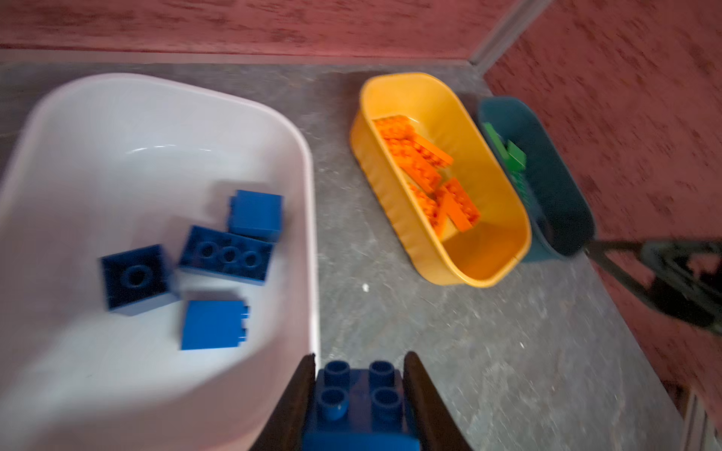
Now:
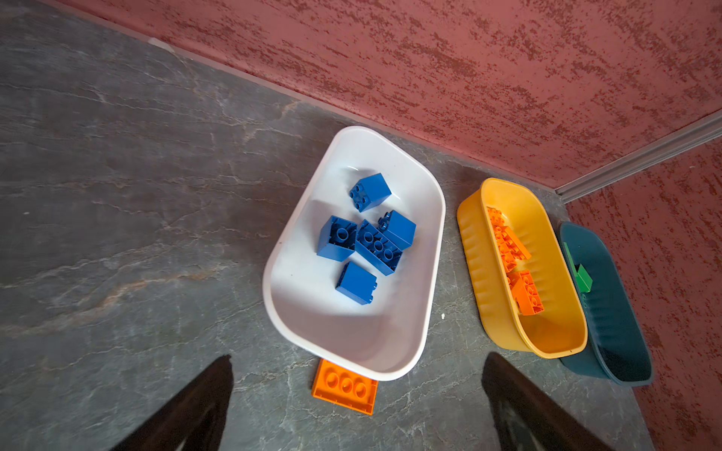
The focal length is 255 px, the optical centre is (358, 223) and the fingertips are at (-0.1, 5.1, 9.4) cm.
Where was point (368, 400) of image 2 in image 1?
out of view
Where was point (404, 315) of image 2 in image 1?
[297, 329]
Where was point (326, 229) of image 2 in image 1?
[102, 282]
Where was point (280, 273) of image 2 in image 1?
[58, 390]
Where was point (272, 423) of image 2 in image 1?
out of view
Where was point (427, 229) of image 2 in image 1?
[296, 195]
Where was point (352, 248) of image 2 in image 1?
[167, 286]
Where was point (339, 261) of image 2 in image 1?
[177, 302]
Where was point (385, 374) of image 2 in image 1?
out of view
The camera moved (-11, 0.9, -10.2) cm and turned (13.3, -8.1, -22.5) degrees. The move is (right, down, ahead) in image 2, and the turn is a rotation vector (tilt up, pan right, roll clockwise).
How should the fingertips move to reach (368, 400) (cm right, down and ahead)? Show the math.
Match in image 1: out of view, so can't triangulate
Depth by eye ≈ 25.8 cm
Right of the camera ≈ 1.0 cm
Down from the camera ≈ 16.8 cm
Offset = (right, down, depth) - fingertips = (1.0, 16.8, 25.8) - (-0.1, 5.1, 9.4) = (1.1, 11.7, 16.4) cm
Between the fingers? no
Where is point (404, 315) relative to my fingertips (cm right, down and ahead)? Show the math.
Match in image 1: (297, 329)
Lens distortion: small
Without the rotation = (297, 329) rotated by (-13.3, 8.1, 22.5) degrees = (278, 371)
Parallax in x = 278 - 404 = -126 px
Pixels from centre = 278 - 358 = -80 px
Depth = (focal length * move right - pixels from centre * move ahead) / parallax = (255 * (-11) - (-80) * (-10.2)) / (-126) = (-2805 - 816) / (-126) = -3621 / (-126) = 28.7 cm
Right of the camera ≈ 5.1 cm
Down from the camera ≈ 9.6 cm
Offset = (right, down, depth) - fingertips = (5.1, 9.6, 28.7) - (-0.1, 5.1, 9.4) = (5.2, 4.5, 19.3) cm
Between the fingers? no
